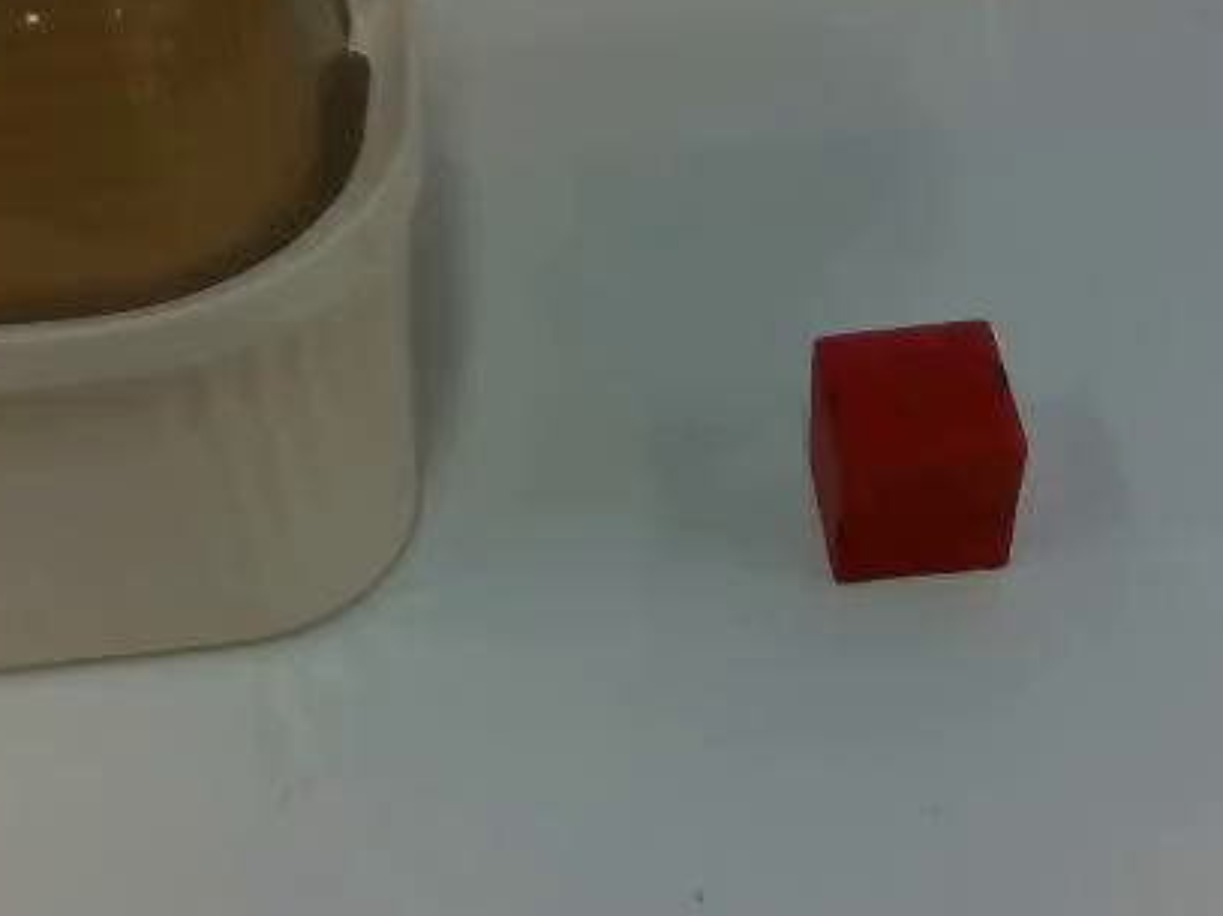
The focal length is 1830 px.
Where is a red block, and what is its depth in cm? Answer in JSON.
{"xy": [921, 448], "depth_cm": 47.2}
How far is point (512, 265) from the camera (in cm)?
61.1
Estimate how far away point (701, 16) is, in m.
0.698
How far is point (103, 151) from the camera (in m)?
0.400
